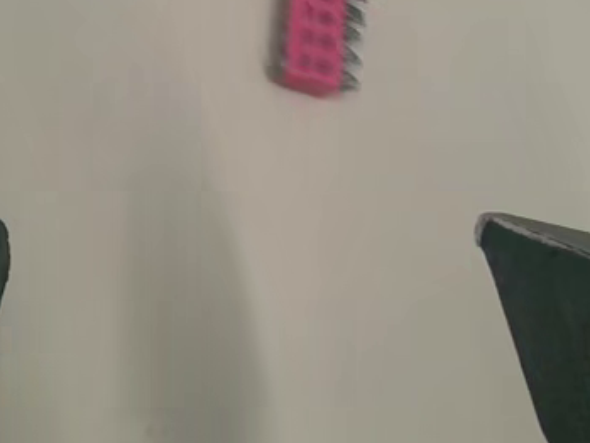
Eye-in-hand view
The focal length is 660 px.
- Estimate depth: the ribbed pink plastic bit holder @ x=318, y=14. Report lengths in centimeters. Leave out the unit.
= 19
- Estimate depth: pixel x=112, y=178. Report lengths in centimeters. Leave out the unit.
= 16
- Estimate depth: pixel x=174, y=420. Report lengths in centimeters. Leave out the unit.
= 15
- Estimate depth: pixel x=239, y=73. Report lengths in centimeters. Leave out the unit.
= 18
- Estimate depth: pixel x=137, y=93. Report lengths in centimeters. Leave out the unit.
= 17
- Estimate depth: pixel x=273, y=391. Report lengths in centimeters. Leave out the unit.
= 16
